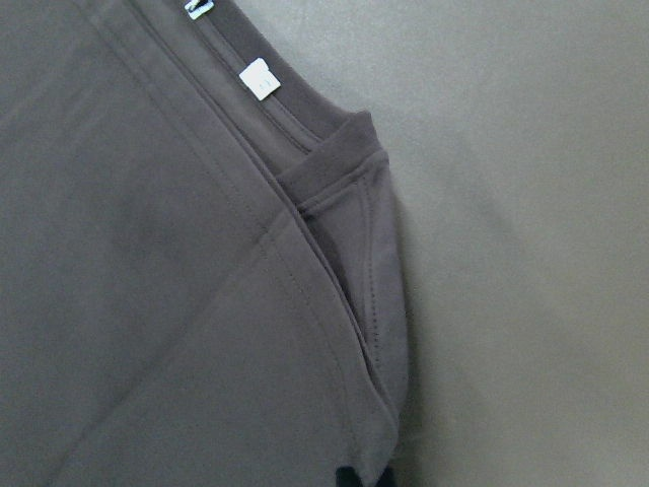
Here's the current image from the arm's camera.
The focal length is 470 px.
Tell me the distance from the viewpoint to the folded sleeve at 375,305. -> Looks like 7.3 in.
Which of the surface at 424,73 and the surface at 365,388 is the camera farther from? -> the surface at 424,73
the depth at the surface at 259,460? -> It's about 7.9 in away.
distance from camera to the surface at 263,471? -> 7.9 in.
Does the surface at 619,471 or the surface at 149,444 sit farther from the camera? -> That's the surface at 149,444.
In this image, is the surface at 456,391 over 4.2 in away from the camera? True or false? -> true
Give an estimate of the distance between the folded sleeve at 375,305 and the surface at 259,460. -> Just about 3.3 in.
